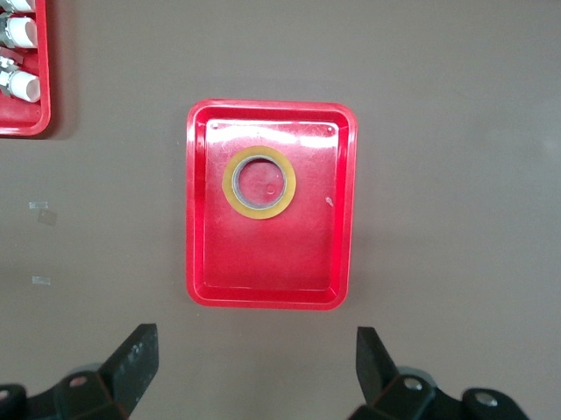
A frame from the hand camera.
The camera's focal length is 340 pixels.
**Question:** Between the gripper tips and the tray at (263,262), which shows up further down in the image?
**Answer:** the gripper tips

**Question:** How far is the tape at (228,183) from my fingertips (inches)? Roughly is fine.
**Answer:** roughly 15 in

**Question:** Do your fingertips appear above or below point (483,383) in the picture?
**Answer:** above

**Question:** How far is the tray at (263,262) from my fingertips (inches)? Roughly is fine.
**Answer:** roughly 16 in

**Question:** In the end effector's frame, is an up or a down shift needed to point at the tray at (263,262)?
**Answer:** down

